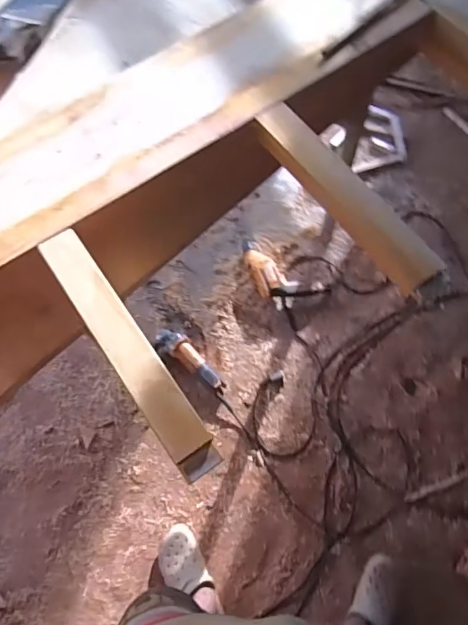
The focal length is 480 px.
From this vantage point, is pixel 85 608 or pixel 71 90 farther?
pixel 85 608

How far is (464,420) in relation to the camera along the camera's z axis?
1.405 m

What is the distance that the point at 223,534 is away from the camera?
1313mm

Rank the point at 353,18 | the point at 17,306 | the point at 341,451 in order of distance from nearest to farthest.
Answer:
the point at 17,306, the point at 353,18, the point at 341,451

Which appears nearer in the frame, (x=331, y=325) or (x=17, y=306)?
(x=17, y=306)

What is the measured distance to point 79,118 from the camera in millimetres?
702

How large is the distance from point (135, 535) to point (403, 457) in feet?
2.549

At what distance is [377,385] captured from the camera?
145.2 centimetres

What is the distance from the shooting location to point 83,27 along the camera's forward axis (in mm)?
855

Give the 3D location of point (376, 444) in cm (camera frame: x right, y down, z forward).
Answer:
(40.9, 37.9, 138.4)

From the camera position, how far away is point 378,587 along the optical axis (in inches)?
47.18

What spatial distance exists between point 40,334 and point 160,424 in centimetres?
24.0

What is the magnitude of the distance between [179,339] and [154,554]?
59.3 cm

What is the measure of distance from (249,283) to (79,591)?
3.277ft

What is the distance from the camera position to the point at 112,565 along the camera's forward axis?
4.222 ft

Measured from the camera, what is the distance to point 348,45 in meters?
0.708

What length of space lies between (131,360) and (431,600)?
3.717 feet

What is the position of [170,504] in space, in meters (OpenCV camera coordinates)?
(-0.177, 0.538, 1.348)

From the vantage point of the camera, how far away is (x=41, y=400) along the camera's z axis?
146.7 centimetres

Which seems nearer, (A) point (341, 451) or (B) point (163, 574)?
(B) point (163, 574)

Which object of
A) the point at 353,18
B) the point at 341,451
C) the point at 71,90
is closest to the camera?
the point at 353,18

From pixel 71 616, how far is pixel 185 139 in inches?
48.08

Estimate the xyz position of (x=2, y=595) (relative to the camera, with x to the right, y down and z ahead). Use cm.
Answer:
(-60.5, 74.1, 126.2)
